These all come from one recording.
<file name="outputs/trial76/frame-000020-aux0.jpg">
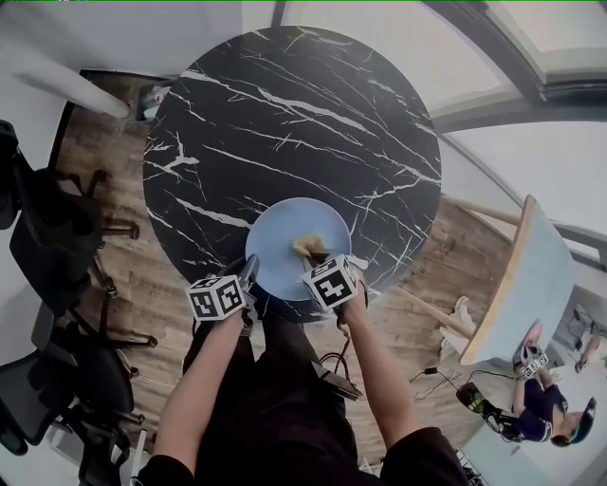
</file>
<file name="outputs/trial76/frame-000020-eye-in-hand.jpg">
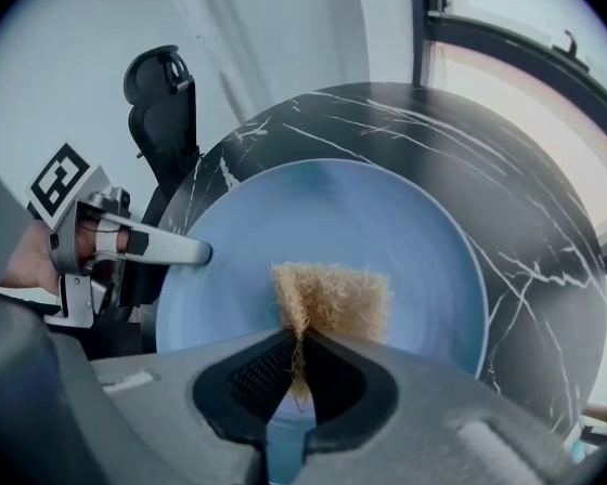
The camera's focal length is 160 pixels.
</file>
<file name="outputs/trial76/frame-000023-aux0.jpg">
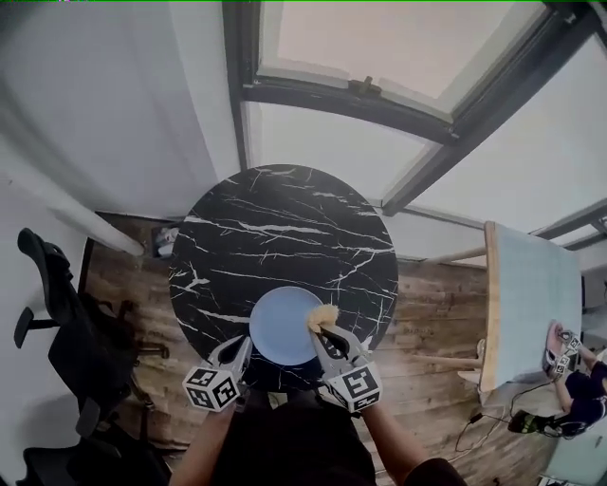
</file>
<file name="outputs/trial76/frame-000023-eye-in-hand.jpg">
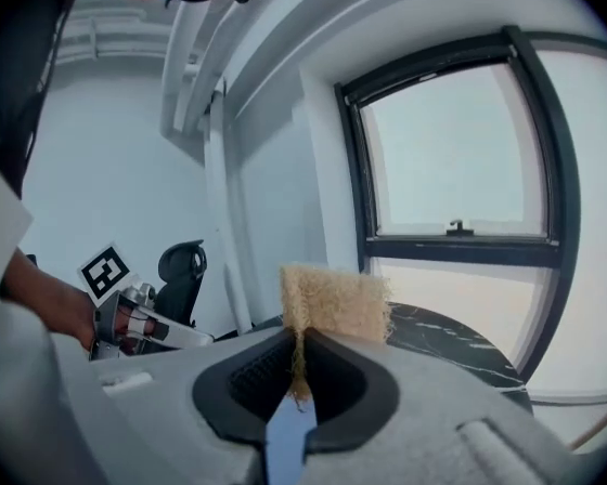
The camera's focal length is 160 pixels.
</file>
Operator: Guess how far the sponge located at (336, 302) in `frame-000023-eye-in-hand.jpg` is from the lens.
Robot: The picture puts the sponge located at (336, 302) in `frame-000023-eye-in-hand.jpg` at a depth of 10.1 cm.
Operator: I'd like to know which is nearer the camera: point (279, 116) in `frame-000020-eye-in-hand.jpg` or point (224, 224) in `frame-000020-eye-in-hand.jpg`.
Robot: Of point (279, 116) in `frame-000020-eye-in-hand.jpg` and point (224, 224) in `frame-000020-eye-in-hand.jpg`, the lower depth value goes to point (224, 224) in `frame-000020-eye-in-hand.jpg`.
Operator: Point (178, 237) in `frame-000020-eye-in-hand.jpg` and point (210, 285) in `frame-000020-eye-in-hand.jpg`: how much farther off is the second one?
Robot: The camera's distance to point (210, 285) in `frame-000020-eye-in-hand.jpg` is greater than its distance to point (178, 237) in `frame-000020-eye-in-hand.jpg` by 2.1 cm.
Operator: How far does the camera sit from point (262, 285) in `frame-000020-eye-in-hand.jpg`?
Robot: In camera coordinates, point (262, 285) in `frame-000020-eye-in-hand.jpg` has a depth of 13.9 cm.
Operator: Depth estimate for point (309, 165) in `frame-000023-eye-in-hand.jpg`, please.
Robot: The camera is separated from point (309, 165) in `frame-000023-eye-in-hand.jpg` by 63.4 cm.
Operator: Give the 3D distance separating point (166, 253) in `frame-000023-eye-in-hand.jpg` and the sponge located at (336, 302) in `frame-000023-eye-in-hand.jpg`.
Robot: distance from point (166, 253) in `frame-000023-eye-in-hand.jpg` to the sponge located at (336, 302) in `frame-000023-eye-in-hand.jpg` is roughly 70.9 cm
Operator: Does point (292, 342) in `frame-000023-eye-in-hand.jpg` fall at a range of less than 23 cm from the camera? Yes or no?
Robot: yes
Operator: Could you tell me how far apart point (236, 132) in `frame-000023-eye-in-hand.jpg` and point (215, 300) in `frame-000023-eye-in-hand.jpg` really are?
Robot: Between point (236, 132) in `frame-000023-eye-in-hand.jpg` and point (215, 300) in `frame-000023-eye-in-hand.jpg`, the distance is 129.8 cm.
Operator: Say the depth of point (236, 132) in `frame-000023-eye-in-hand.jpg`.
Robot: Looking through the camera, point (236, 132) in `frame-000023-eye-in-hand.jpg` is about 108.2 cm away.
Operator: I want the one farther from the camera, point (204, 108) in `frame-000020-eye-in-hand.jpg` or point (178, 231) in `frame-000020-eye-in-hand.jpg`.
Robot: Of the two, point (204, 108) in `frame-000020-eye-in-hand.jpg` and point (178, 231) in `frame-000020-eye-in-hand.jpg`, the farther is point (204, 108) in `frame-000020-eye-in-hand.jpg`.
